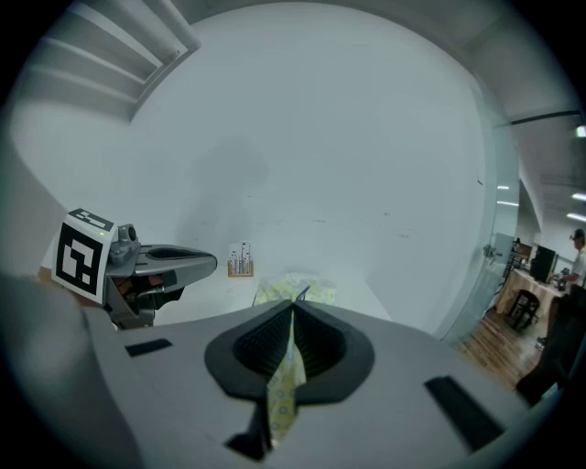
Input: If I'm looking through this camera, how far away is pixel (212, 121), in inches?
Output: 17.1 in
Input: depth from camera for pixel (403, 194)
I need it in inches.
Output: 18.4 in
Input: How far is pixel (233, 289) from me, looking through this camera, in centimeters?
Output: 44.9 cm
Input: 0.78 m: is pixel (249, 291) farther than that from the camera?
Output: No
